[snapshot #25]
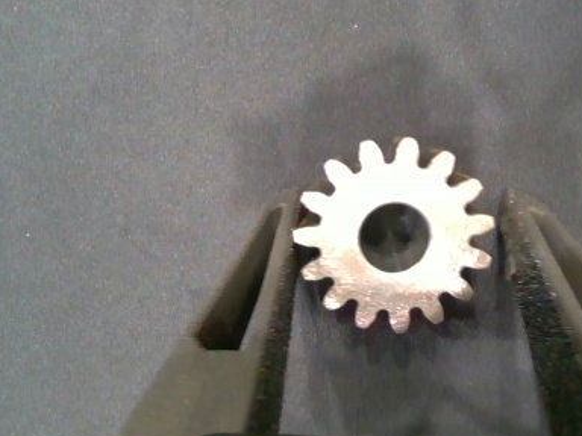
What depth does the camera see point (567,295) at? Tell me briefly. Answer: The scene depth at point (567,295) is 0.082 m.
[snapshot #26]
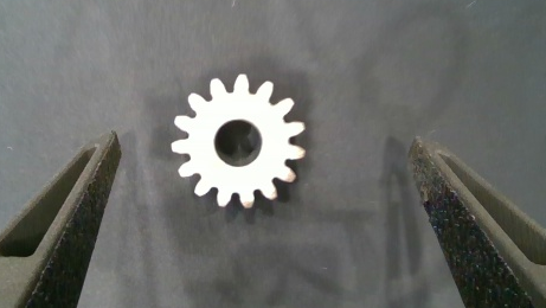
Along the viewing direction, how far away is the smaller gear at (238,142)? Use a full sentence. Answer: The camera is separated from the smaller gear at (238,142) by 0.146 m.
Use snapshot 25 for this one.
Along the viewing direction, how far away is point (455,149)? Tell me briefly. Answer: Measured from the camera, point (455,149) is 0.122 m away.
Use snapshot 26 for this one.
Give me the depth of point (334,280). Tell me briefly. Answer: Point (334,280) sits 0.160 m from the camera.
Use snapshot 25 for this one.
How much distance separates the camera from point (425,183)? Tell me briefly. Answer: Point (425,183) appears at a camera distance of 0.103 m.
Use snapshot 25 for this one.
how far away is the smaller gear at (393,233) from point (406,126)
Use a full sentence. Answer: The distance from point (406,126) to the smaller gear at (393,233) is 0.028 m.
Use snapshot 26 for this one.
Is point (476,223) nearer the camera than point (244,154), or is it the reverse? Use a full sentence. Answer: Of point (244,154) and point (476,223), the one nearer the lens is point (476,223).
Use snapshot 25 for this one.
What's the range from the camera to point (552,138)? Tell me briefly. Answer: The camera sees point (552,138) at a depth of 0.118 m.
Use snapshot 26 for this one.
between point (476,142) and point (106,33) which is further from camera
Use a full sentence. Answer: Comparing point (106,33) and point (476,142), the more distant object is point (476,142).
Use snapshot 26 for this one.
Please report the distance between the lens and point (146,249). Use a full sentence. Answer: From the look of it, point (146,249) is 0.150 m from the camera.
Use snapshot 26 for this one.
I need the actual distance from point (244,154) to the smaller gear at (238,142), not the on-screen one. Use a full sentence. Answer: Taking depth into account, point (244,154) and the smaller gear at (238,142) are 0.005 m apart.
